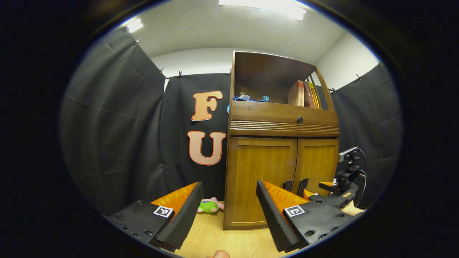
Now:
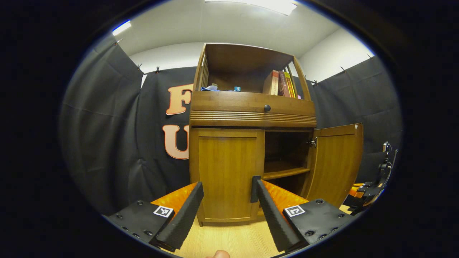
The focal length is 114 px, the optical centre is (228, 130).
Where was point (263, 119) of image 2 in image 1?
[296, 129]
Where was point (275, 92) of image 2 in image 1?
[302, 103]
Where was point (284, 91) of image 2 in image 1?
[310, 101]
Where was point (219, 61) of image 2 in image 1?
[247, 70]
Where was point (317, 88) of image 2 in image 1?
[335, 96]
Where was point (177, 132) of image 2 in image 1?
[203, 138]
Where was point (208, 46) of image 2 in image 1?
[237, 55]
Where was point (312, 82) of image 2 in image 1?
[330, 90]
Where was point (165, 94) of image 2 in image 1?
[189, 100]
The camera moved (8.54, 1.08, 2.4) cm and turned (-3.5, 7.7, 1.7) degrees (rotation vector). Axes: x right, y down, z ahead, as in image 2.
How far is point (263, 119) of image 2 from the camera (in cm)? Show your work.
Same point in image 1: (296, 129)
Lens distortion: too large to triangulate
Depth by eye ~ 41.3 cm
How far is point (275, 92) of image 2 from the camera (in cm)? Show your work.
Same point in image 1: (302, 103)
Lens distortion: too large to triangulate
Depth by eye ~ 58.7 cm
